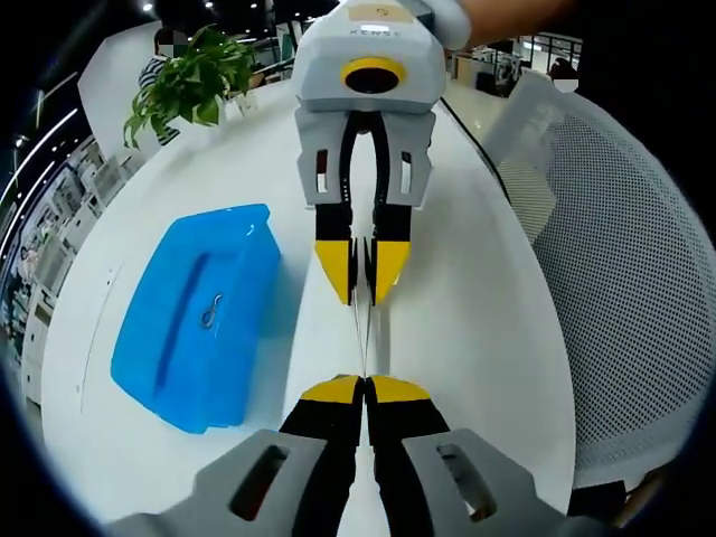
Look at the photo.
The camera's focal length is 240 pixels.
[request] the camera and the tweezers at <361, 337> less than 35 centimetres apart?
[reply] yes
[request] depth of the container at <190, 313>
Report lengths in centimetres. Round it. Write numbers in words.
[reply] seventeen centimetres
[request] Which lies at a shorter distance from the camera: the surface at <508, 200> or the surface at <375, 258>?
[reply] the surface at <375, 258>
